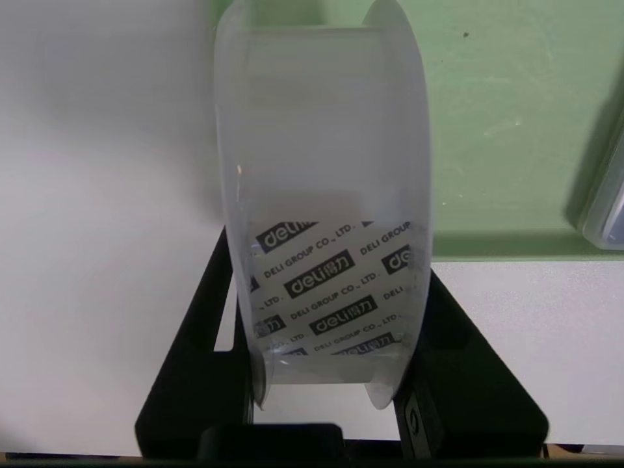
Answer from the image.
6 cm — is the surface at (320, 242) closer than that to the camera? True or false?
false
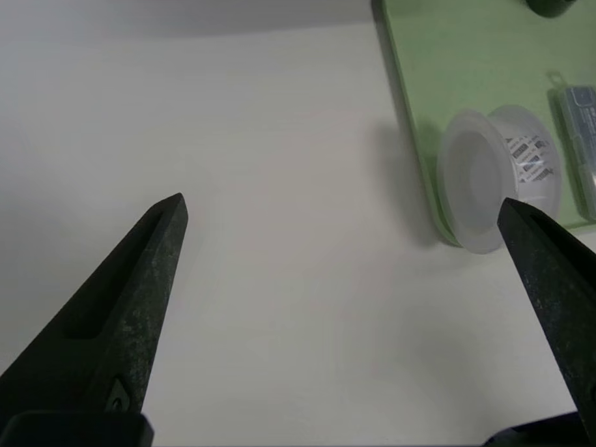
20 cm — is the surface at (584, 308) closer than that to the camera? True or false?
true
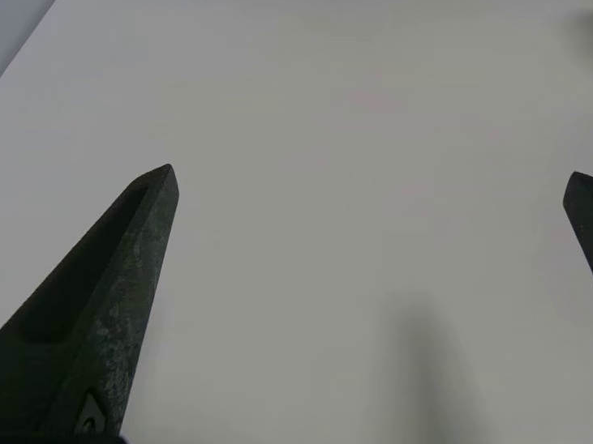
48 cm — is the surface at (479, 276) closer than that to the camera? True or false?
true
